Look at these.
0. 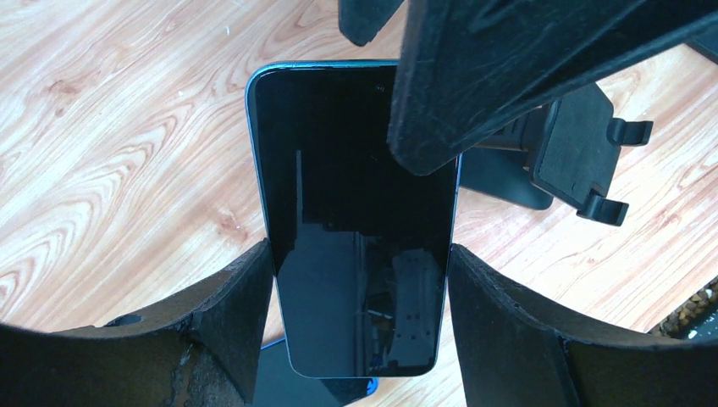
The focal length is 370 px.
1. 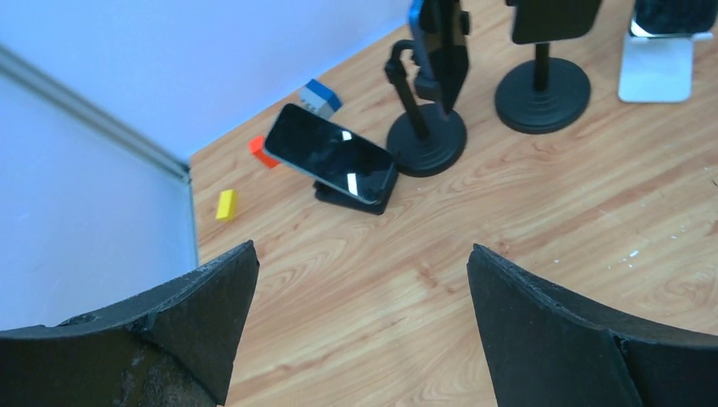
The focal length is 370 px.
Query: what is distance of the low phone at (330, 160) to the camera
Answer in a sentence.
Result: The scene depth at the low phone at (330, 160) is 0.427 m.
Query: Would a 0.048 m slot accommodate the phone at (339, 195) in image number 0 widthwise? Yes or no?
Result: No
